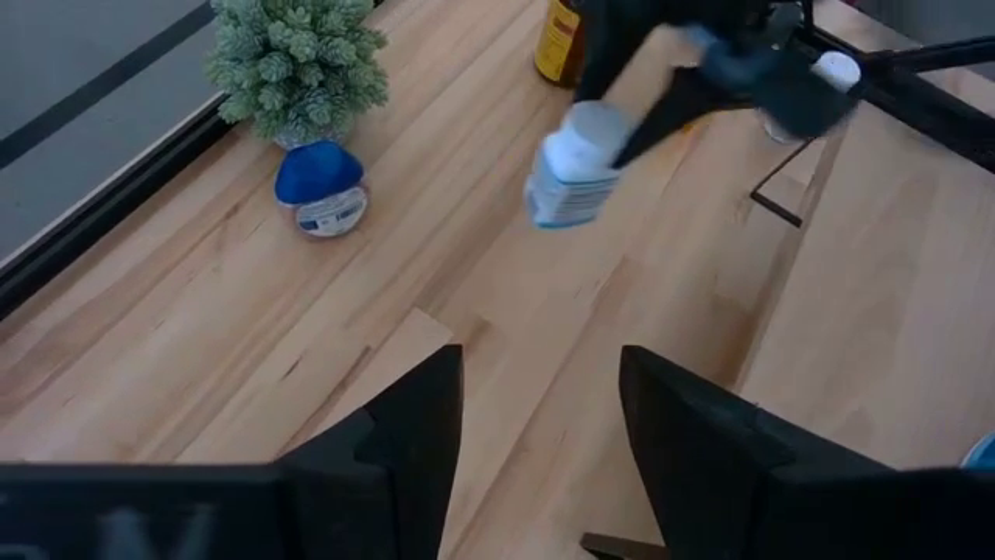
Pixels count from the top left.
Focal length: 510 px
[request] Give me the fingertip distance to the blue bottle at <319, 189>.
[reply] around 32.9 centimetres
